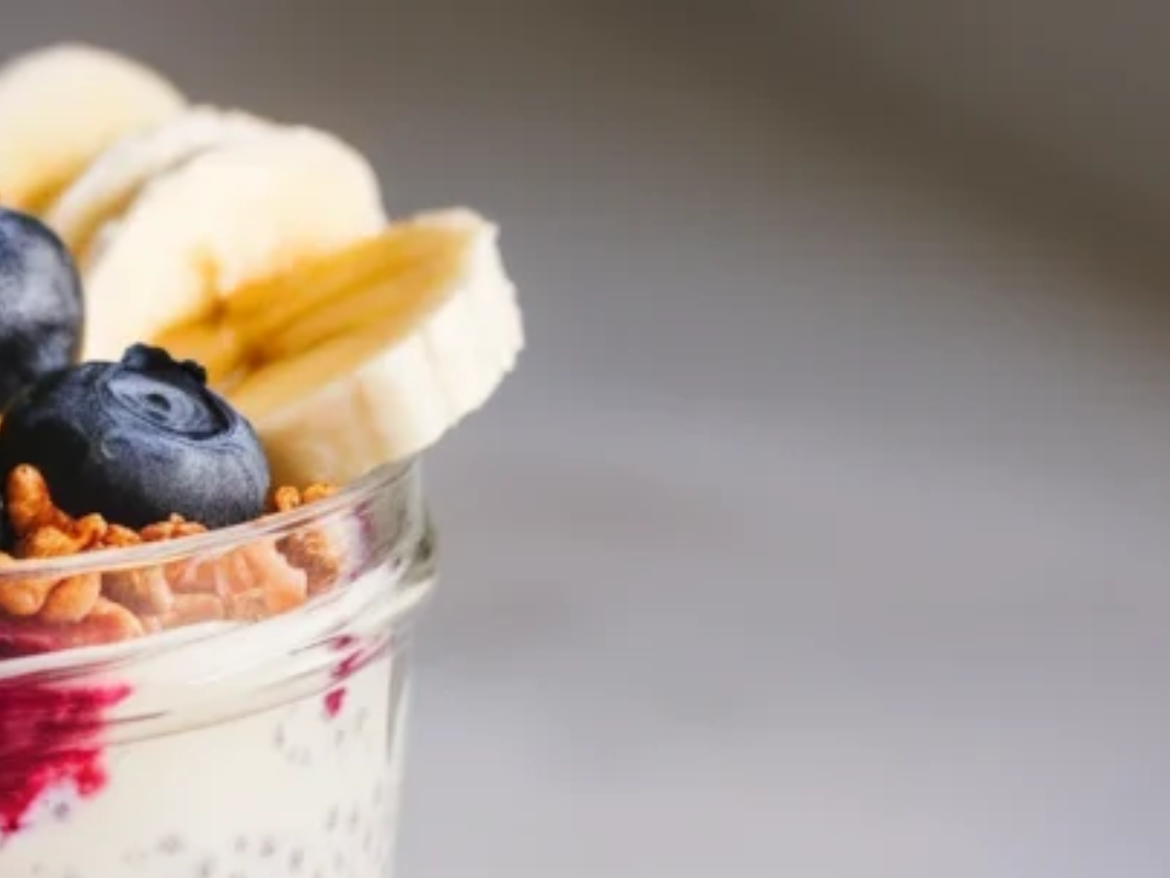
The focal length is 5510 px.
- direct distance the banana slice located at [369, 346]–the jar rim located at [99, 560]: 3.6 centimetres.
